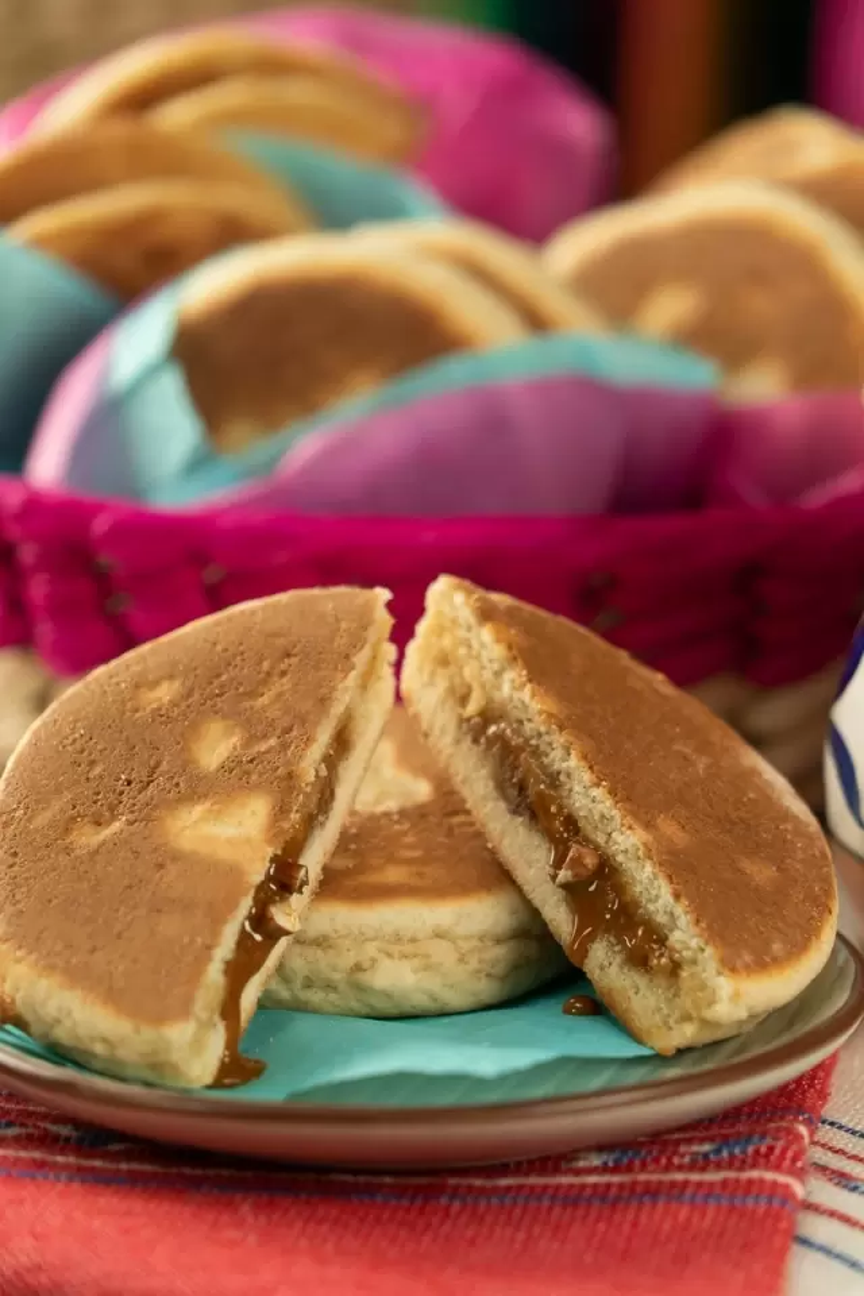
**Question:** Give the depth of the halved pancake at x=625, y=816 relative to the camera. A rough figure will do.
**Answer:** The halved pancake at x=625, y=816 sits 0.37m from the camera.

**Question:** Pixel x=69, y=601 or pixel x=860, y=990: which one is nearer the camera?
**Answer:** Between pixel x=69, y=601 and pixel x=860, y=990, the one closer to the camera is pixel x=860, y=990.

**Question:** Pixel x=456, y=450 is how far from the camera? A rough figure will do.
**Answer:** Pixel x=456, y=450 has a depth from the camera of 0.46m.

